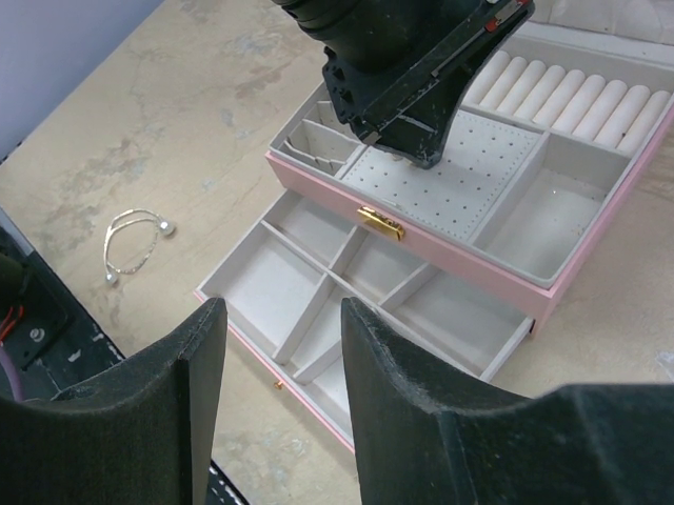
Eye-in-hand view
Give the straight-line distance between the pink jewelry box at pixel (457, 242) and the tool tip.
16.5 centimeters

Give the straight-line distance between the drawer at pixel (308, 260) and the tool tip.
22.4 centimeters

